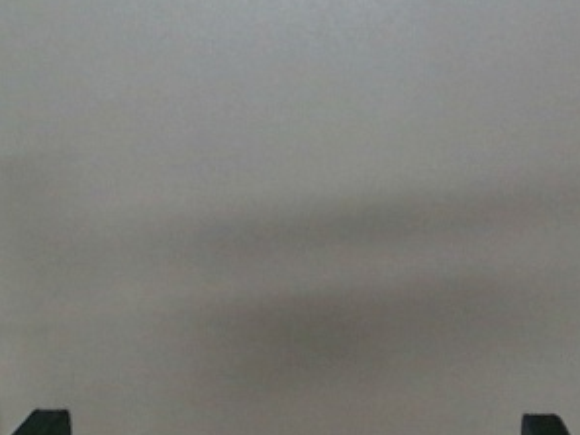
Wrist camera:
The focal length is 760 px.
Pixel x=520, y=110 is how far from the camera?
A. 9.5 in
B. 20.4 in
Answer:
B. 20.4 in
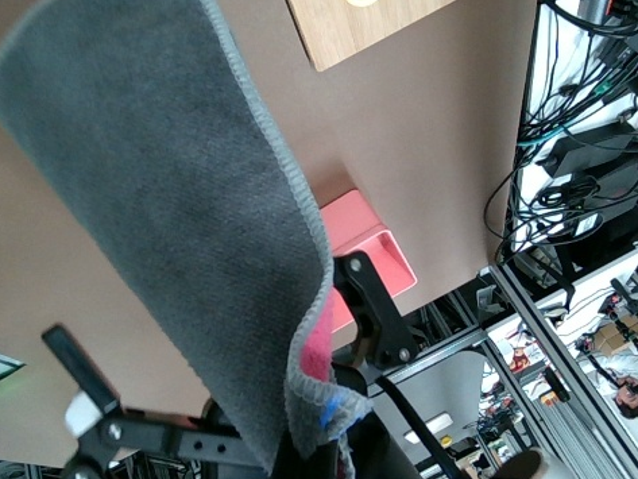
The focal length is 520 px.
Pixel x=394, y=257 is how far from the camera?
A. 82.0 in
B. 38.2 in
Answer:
B. 38.2 in
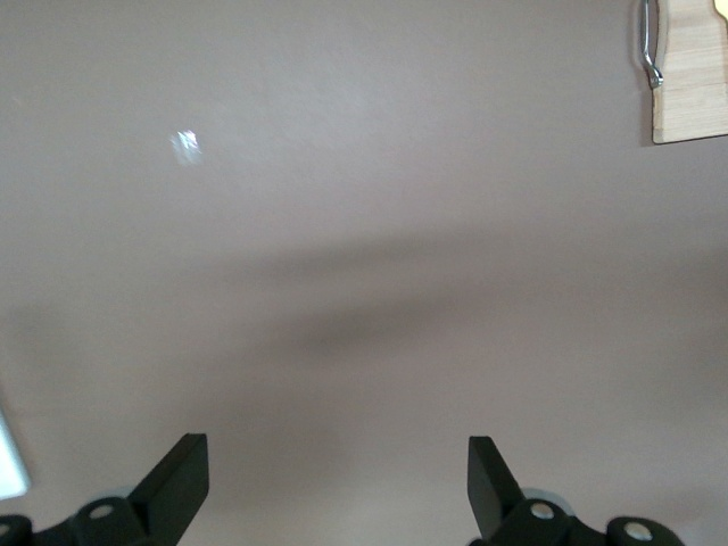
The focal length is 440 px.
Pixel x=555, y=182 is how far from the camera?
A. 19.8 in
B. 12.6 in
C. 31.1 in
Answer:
A. 19.8 in
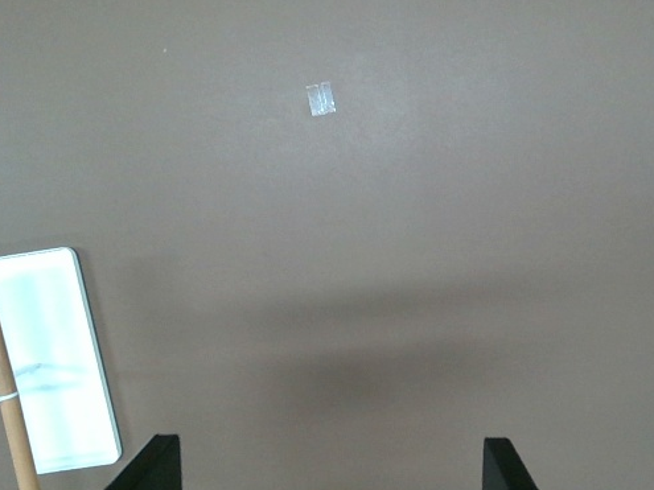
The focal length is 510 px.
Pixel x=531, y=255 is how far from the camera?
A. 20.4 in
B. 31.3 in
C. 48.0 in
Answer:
A. 20.4 in
